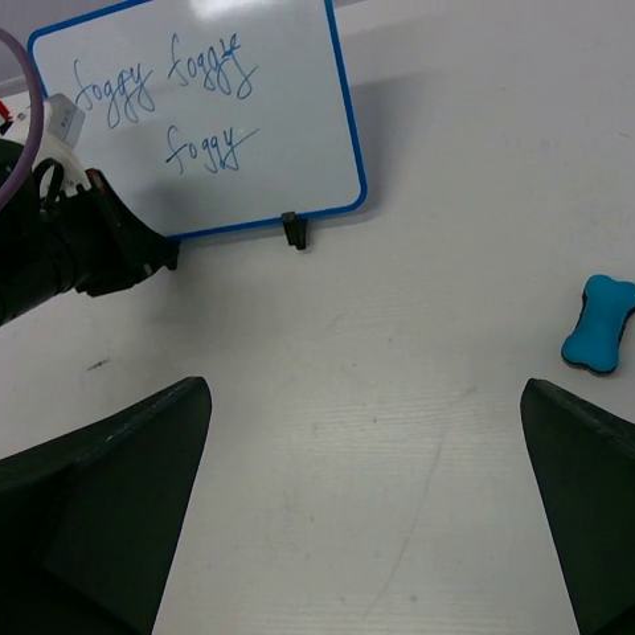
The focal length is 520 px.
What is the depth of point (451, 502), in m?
0.384
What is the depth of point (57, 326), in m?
0.559
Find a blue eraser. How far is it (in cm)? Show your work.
Position in the image: (601, 323)
Opposite edges: (585, 369), (616, 280)
Size in pixels = √((616 − 585)² + (369 − 280)²) = 94 px
Real size ≈ 7.0 cm
Depth = focal length × real size ÷ size in pixels = 520 × 7.0 ÷ 94 = 38.7 cm
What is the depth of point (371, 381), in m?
0.434
